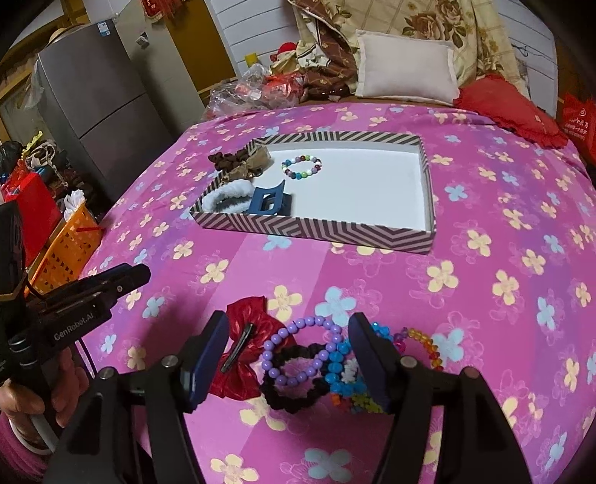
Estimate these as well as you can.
Query: Point to a striped tray. Not visible? Then just say can't see it.
Result: x=316, y=230
